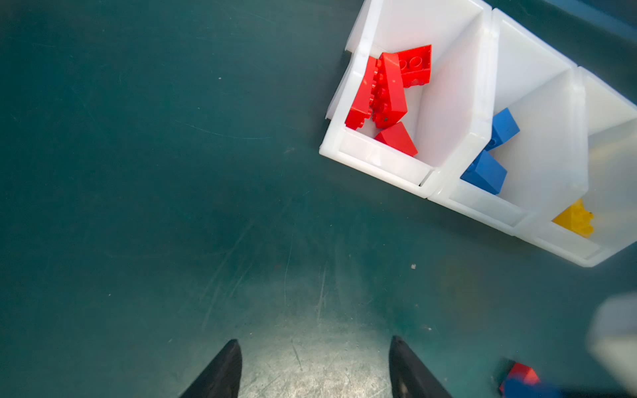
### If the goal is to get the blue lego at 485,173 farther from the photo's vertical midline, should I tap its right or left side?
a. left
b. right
a

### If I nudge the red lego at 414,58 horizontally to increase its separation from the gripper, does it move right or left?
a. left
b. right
b

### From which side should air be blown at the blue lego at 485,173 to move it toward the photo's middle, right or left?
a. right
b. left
a

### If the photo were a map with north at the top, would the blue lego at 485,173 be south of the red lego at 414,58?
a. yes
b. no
a

